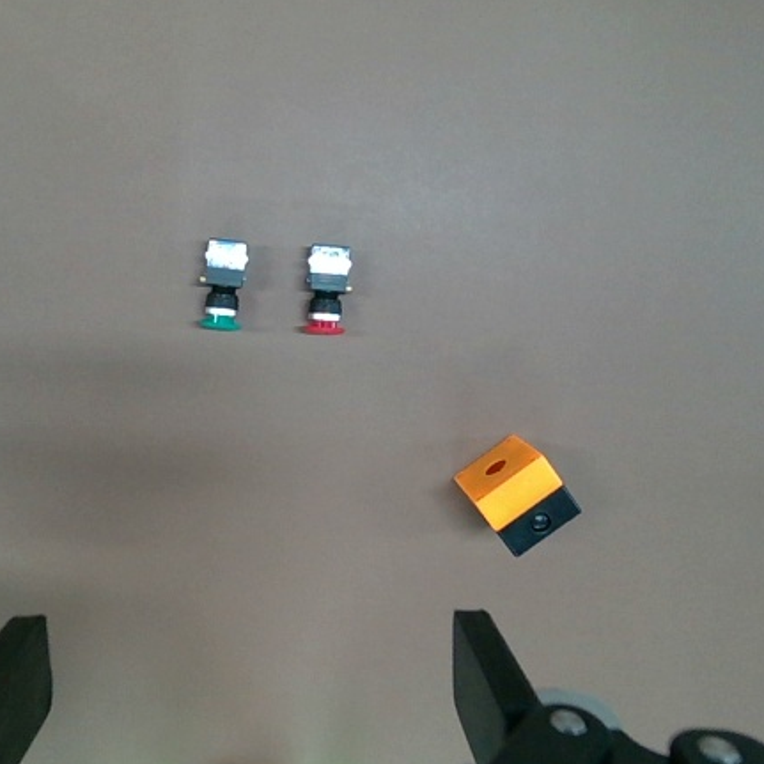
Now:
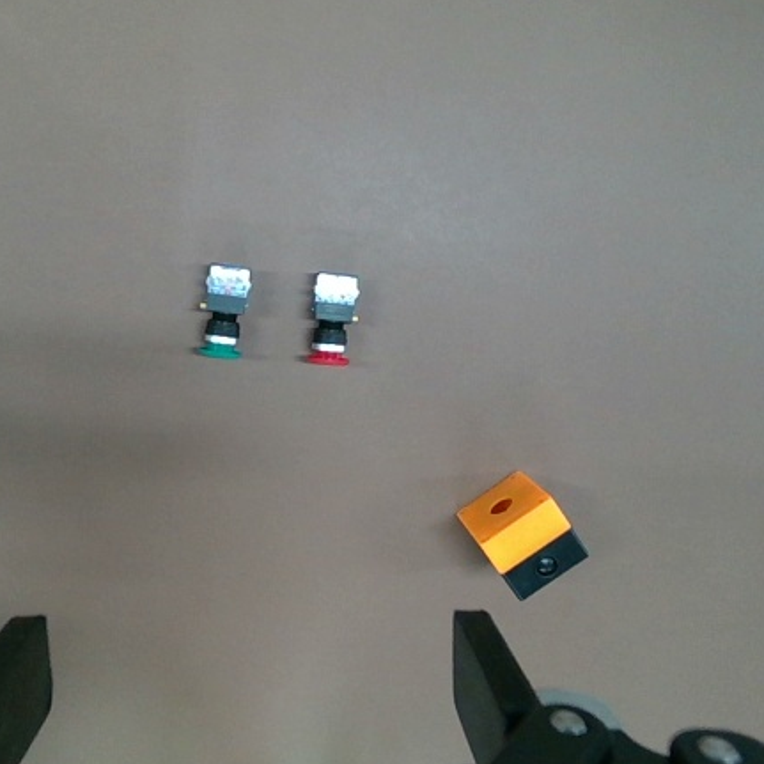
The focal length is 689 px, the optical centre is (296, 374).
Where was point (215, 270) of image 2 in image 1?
[213, 245]
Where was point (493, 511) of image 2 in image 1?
[488, 472]
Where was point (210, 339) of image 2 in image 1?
[210, 311]
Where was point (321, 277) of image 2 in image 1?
[315, 249]
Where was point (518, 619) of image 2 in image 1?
[513, 578]
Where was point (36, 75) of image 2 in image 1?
[39, 63]
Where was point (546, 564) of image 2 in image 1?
[540, 521]
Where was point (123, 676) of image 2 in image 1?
[135, 642]
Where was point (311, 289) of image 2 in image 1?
[305, 262]
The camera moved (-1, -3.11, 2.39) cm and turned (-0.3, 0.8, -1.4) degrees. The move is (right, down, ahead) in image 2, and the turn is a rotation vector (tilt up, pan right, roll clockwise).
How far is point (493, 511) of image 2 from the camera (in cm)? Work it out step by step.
In image 1: (488, 472)
Lens distortion: small
With the camera's turn undone = (488, 472) rotated by (0.3, -0.8, 1.4) degrees = (475, 472)
Parallax in y = 472 - 511 = -39 px
Pixels from centre = 472 - 374 = 98 px
Depth = (focal length * move down - pixels from centre * move ahead) / parallax = (689 * (-3.11) - 98 * 2.39) / (-39) = (-2142.79 - 234.22) / (-39) = -2377.01 / (-39) = 60.9 cm
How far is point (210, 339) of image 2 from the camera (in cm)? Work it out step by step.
In image 1: (210, 311)
Lens distortion: small
With the camera's turn undone = (210, 311) rotated by (0.3, -0.8, 1.4) degrees = (202, 305)
Parallax in y = 305 - 339 = -34 px
Pixels from centre = 305 - 374 = -69 px
Depth = (focal length * move down - pixels from centre * move ahead) / parallax = (689 * (-3.11) - (-69) * 2.39) / (-34) = (-2142.79 - (-164.91)) / (-34) = -1977.88 / (-34) = 58.2 cm
